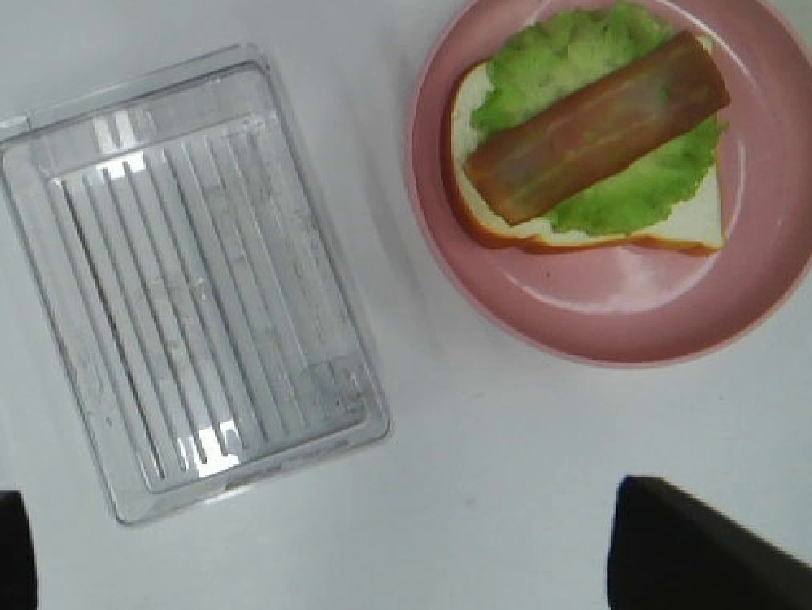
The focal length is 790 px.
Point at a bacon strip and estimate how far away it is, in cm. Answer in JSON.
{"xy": [536, 164], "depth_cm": 37.8}
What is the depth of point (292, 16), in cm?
41.8
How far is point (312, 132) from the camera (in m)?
0.415
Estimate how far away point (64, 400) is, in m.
0.402
